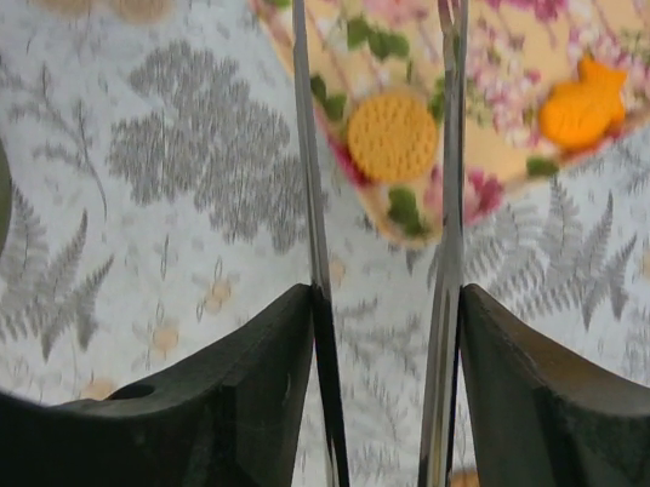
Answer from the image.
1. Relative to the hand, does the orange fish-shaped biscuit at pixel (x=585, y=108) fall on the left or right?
right
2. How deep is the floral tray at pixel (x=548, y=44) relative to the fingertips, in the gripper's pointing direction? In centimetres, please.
19.0 centimetres
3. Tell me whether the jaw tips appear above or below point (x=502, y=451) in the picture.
above
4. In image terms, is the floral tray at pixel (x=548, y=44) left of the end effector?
nope
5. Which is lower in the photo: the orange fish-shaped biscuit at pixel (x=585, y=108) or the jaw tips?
the jaw tips
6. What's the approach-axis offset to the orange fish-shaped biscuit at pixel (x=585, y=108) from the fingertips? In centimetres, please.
14.8 centimetres
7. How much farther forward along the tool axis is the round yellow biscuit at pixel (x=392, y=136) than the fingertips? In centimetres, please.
13.3 centimetres
